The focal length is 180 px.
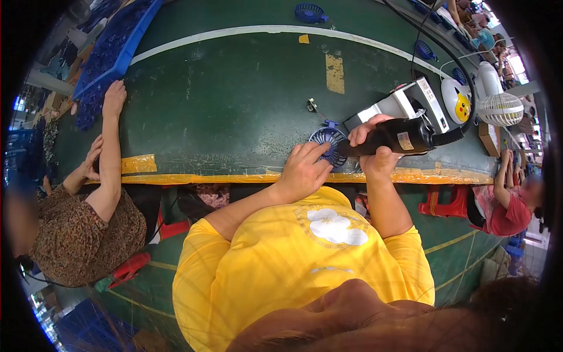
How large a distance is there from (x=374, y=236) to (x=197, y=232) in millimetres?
330

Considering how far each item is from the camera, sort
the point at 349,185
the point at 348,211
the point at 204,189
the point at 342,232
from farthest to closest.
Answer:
1. the point at 204,189
2. the point at 349,185
3. the point at 348,211
4. the point at 342,232

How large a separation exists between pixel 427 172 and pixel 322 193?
1.067 feet

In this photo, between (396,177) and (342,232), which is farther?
(396,177)

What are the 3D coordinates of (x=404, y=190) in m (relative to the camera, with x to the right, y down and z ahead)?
(0.930, 0.034, 1.107)

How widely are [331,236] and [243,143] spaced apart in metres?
0.259

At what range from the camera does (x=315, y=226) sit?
275mm

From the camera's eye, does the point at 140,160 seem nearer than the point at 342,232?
No

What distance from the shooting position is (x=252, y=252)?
0.245 m

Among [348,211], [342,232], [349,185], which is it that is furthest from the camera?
[349,185]

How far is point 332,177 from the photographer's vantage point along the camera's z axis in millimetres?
387

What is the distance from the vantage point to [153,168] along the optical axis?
0.368 metres

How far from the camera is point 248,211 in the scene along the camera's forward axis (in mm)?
354

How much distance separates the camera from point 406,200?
44.60 inches

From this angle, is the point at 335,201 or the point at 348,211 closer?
the point at 348,211

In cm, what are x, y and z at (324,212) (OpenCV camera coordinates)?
(7.8, 4.5, 30.5)

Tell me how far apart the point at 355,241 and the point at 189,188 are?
82.4cm

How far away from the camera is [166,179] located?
1.221ft

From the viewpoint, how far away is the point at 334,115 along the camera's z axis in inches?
14.76

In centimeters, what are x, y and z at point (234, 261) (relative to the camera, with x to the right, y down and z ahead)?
(-6.4, 10.5, 23.2)

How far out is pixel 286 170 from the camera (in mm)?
349

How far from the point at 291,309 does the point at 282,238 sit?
0.177m

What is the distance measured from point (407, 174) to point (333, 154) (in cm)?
22.1
